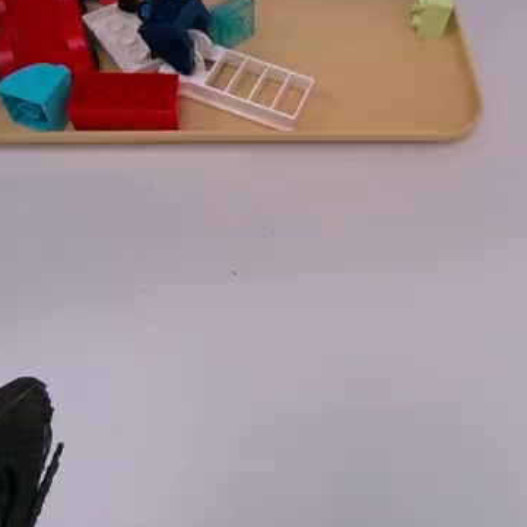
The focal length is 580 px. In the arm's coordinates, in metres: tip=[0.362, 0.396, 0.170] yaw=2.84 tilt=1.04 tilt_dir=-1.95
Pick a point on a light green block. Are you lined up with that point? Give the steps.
Light green block: at (432, 8)
Spot straight below the gripper: (275, 513)
Error right in the picture ~ 0.099 m
Error up in the picture ~ 0.321 m
Picture right, in the arm's axes = (cos(yaw), sin(yaw)) = (cos(2.84), sin(2.84)) = (-0.955, 0.297)
Picture up, in the arm's axes = (-sin(yaw), cos(yaw)) = (-0.297, -0.955)
Move = error right * picture right + error up * picture up = 0.099 * (-0.955, 0.297) + 0.321 * (-0.297, -0.955) = (-0.190, -0.277) m
Target = tip + move = (0.362, 0.396) + (-0.190, -0.277) = (0.172, 0.119) m
Distance to move = sqrt((-0.190)**2 + (-0.277)**2) = 0.336 m
Lined up (within 0.02 m)? 0.336 >= 0.02, so no
